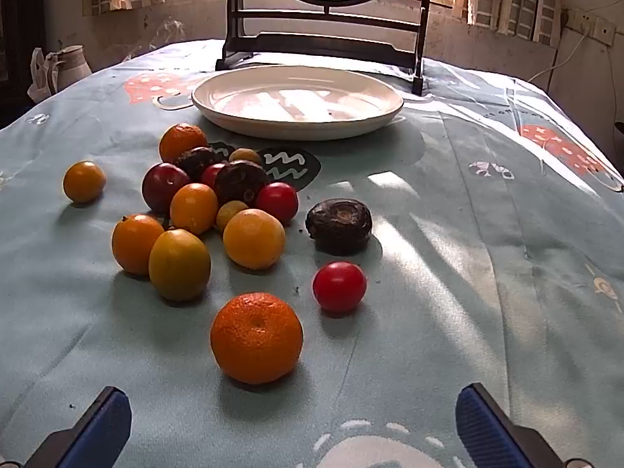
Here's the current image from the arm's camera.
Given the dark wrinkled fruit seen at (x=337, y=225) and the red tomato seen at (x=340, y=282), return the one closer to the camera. red tomato
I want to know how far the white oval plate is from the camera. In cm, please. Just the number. 46.9
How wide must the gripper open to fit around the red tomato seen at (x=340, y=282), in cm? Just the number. 3.0
